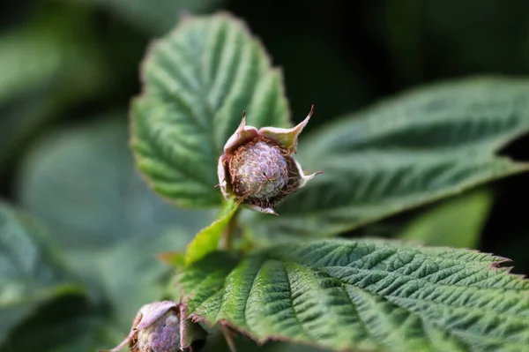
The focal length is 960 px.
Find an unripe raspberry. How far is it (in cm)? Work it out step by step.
Position in the image: (261, 165)
Opposite edges: (228, 198), (312, 110)
Size in pixels = sqrt((312 - 228)**2 + (198 - 110)**2) = 122 px
True size ~ 1.7 cm
Distance from the camera = focal length * true size / size in pixels = 960 * 1.7 / 122 = 13.4 cm
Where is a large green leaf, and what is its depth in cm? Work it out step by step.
Position in the image: (201, 105)
Opposite edges: (160, 193), (238, 22)
Size in pixels = sqrt((238 - 160)**2 + (193 - 22)**2) = 188 px
True size ~ 3.2 cm
Distance from the camera = focal length * true size / size in pixels = 960 * 3.2 / 188 = 16.3 cm
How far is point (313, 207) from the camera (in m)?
0.171
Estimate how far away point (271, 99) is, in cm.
15.7
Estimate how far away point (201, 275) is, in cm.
14.0
